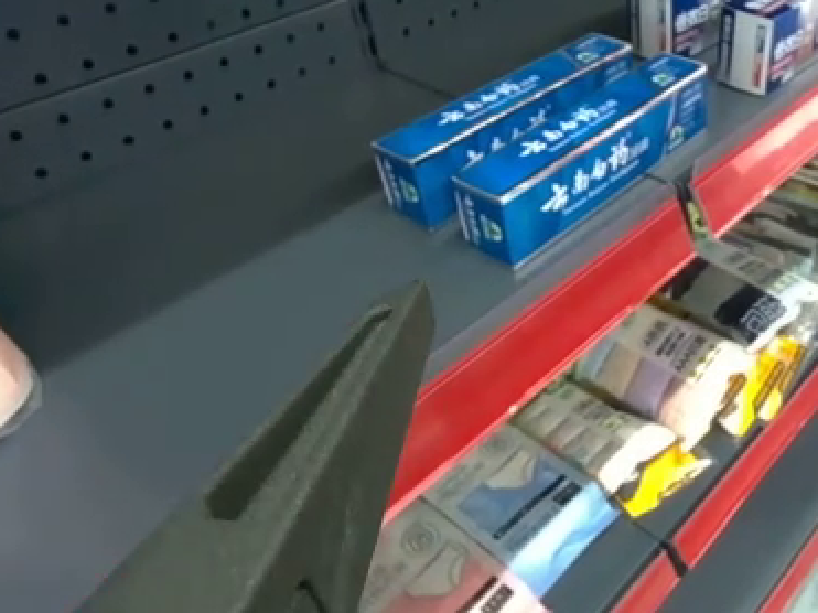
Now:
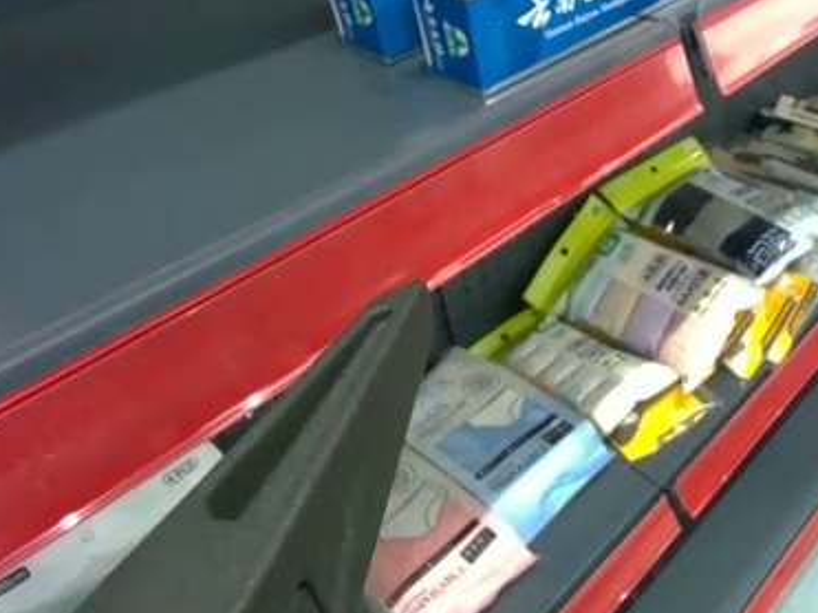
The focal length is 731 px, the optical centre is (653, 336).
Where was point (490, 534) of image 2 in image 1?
[508, 591]
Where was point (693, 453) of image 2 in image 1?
[690, 508]
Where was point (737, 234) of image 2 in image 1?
[731, 302]
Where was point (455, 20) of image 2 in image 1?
[491, 216]
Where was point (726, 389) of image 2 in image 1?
[720, 447]
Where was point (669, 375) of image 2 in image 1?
[667, 436]
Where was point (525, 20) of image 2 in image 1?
[548, 206]
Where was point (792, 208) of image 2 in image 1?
[782, 274]
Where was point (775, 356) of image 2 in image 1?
[765, 414]
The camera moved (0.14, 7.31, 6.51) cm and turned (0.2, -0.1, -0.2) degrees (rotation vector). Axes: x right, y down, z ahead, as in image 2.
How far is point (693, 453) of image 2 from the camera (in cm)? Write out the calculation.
Match in image 1: (690, 508)
Lens distortion: small
With the camera's turn undone = (690, 508) rotated by (-0.2, 0.1, 0.2) degrees = (691, 511)
Disparity in y = 511 - 453 = 58 px
Pixels from centre = 511 - 336 = 175 px
Depth = (focal length * move down - pixels from centre * move ahead) / disparity = (731 * 7.31 - 175 * 6.51) / 58 = (5343.61 - 1139.25) / 58 = 4204.36 / 58 = 72.5 cm
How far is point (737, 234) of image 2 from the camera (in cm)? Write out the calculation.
Match in image 1: (731, 302)
Lens distortion: small
With the camera's turn undone = (731, 302) rotated by (-0.2, 0.1, 0.2) degrees = (732, 305)
Disparity in y = 305 - 234 = 71 px
Pixels from centre = 305 - 336 = -31 px
Depth = (focal length * move down - pixels from centre * move ahead) / disparity = (731 * 7.31 - (-31) * 6.51) / 71 = (5343.61 - (-201.81)) / 71 = 5545.42 / 71 = 78.1 cm
